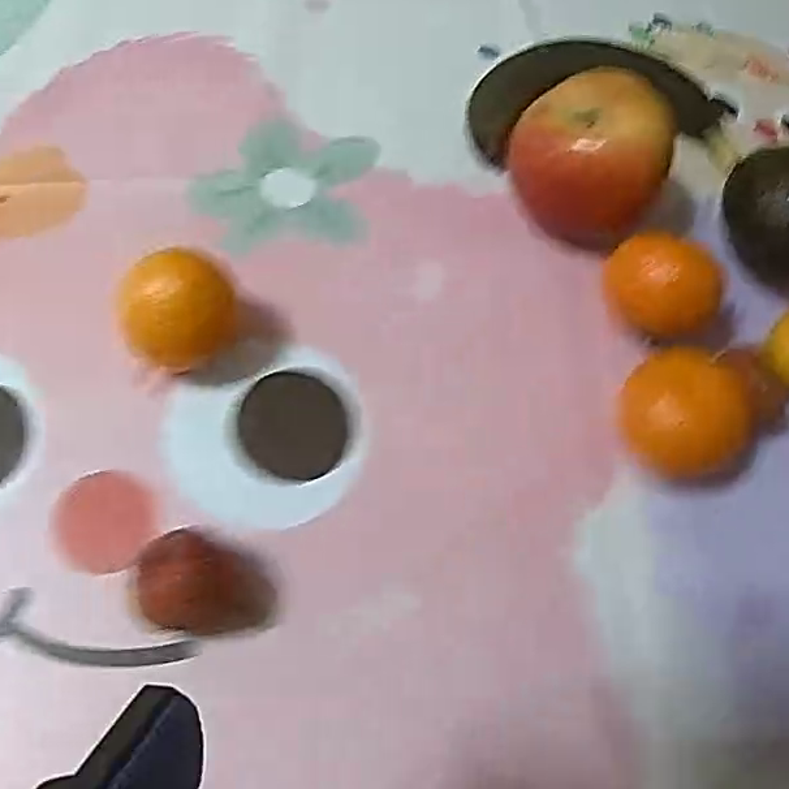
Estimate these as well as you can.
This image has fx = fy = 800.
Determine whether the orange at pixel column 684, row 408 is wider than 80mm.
No

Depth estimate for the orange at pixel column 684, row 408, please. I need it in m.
Its depth is about 0.259m.

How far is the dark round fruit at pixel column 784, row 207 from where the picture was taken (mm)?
296mm.

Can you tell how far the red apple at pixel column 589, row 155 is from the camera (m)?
Its depth is about 0.274m.

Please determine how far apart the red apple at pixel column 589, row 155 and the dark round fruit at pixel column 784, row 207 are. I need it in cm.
Approximately 8.5cm.

